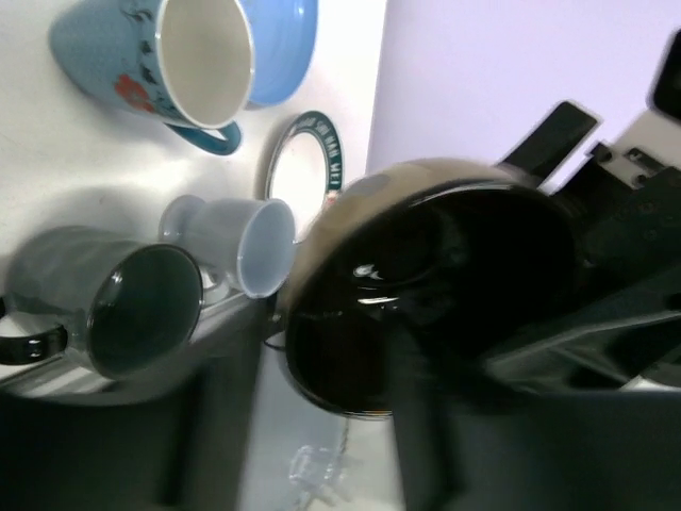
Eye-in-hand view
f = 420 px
the mug at (152, 66) left/right from fingers: left 3.6 inches
fingertip-to-light-blue plate at (282, 23) distance: 16.0 inches
jaw tips to the mug at (152, 66) forward along the tool axis: 5.0 inches
